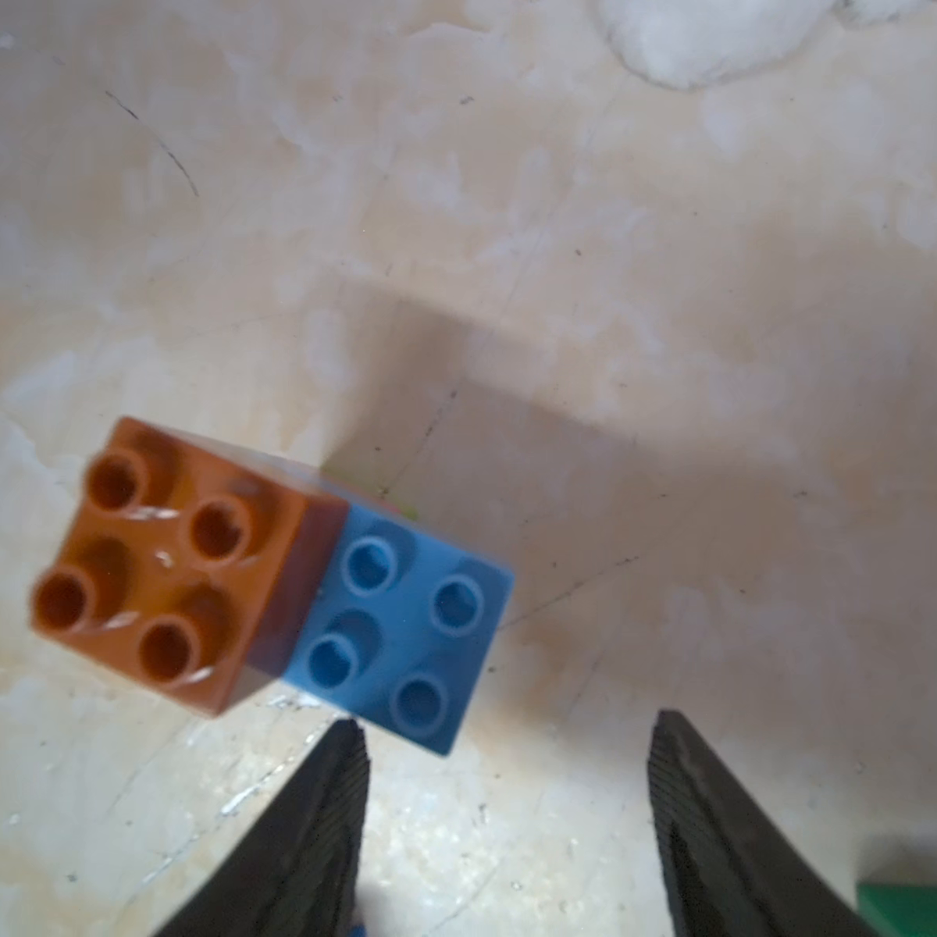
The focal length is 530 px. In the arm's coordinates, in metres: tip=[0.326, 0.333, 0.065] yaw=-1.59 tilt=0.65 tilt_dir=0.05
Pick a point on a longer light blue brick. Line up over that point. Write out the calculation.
Longer light blue brick: pixel (403, 639)
Going straight down, the gripper lands at: (510, 693)
Gap right in the picture ≈ -0.016 m
Gap up in the picture ≈ 0.021 m
Picture right, in the arm's axes = (cos(yaw), sin(yaw)) = (cos(-1.59), sin(-1.59)) = (-0.019, -1.000)
Picture up, in the arm's axes = (-sin(yaw), cos(yaw)) = (1.000, -0.019)
Move = gap right × picture right + gap up × picture up = -0.016 × (-0.019, -1.000) + 0.021 × (1.000, -0.019) = (0.021, 0.016) m
New position = tip + move = (0.326, 0.333) + (0.021, 0.016) = (0.347, 0.349) m
Distance to move = √(0.021² + 0.016²) = 0.026 m
Lined up to begin with (within 0.02 m)? 0.026 ≥ 0.02, so no
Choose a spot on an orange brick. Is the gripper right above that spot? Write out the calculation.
Orange brick: pixel (169, 560)
Going straight down, the gripper lands at: (510, 693)
Gap right in the picture ≈ -0.046 m
Gap up in the picture ≈ 0.032 m
Picture right, in the arm's axes = (cos(yaw), sin(yaw)) = (cos(-1.59), sin(-1.59)) = (-0.019, -1.000)
Picture up, in the arm's axes = (-sin(yaw), cos(yaw)) = (1.000, -0.019)
Move = gap right × picture right + gap up × picture up = -0.046 × (-0.019, -1.000) + 0.032 × (1.000, -0.019) = (0.033, 0.045) m
New position = tip + move = (0.326, 0.333) + (0.033, 0.045) = (0.359, 0.378) m
Distance to move = √(0.033² + 0.045²) = 0.056 m
Lined up (within 0.02 m)? 0.056 ≥ 0.02, so no
